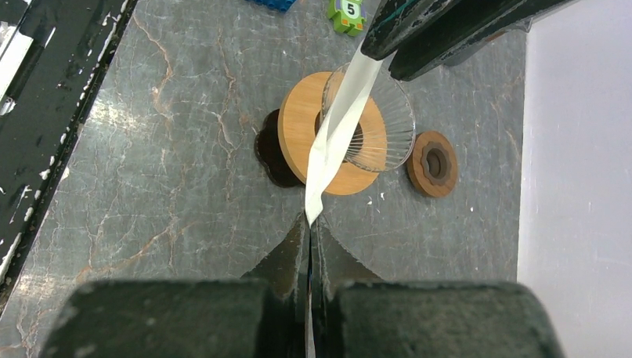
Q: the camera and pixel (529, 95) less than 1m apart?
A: yes
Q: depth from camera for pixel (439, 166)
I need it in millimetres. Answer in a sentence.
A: Pixel (439, 166) is at a depth of 518mm.
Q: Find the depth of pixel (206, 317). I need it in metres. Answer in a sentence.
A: The camera is separated from pixel (206, 317) by 0.031m.
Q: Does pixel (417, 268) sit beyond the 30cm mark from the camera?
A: yes
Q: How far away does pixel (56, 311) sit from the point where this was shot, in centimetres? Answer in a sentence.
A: The estimated depth of pixel (56, 311) from the camera is 27.0cm.
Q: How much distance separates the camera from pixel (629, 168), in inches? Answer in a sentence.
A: Relative to the camera, pixel (629, 168) sits at a depth of 22.2in.
